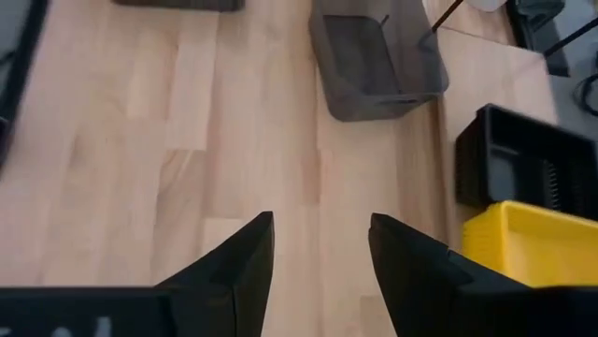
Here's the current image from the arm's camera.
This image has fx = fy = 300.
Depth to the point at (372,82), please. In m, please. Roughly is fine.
0.45 metres

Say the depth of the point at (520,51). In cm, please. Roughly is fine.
48 centimetres

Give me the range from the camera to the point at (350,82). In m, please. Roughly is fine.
0.44 metres

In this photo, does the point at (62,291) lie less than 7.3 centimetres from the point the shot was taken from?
Yep

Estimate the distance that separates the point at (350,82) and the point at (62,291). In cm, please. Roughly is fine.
44 centimetres

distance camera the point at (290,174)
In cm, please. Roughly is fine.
37 centimetres

